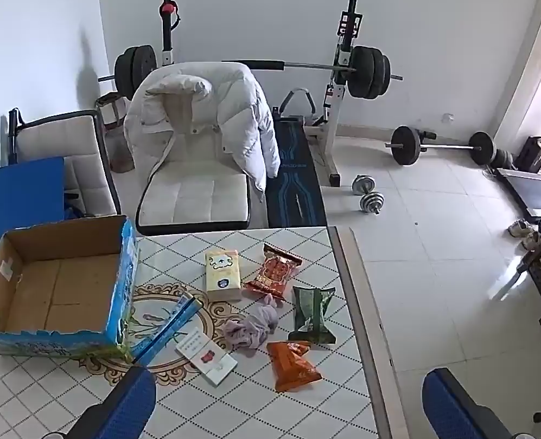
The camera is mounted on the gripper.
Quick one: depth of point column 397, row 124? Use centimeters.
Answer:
It's roughly 240 centimeters from the lens.
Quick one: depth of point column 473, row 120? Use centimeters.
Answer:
It's roughly 233 centimeters from the lens.
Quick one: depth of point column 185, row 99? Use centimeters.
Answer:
It's roughly 123 centimeters from the lens.
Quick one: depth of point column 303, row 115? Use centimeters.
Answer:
It's roughly 221 centimeters from the lens.
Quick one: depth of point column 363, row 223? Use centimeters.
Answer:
It's roughly 179 centimeters from the lens.
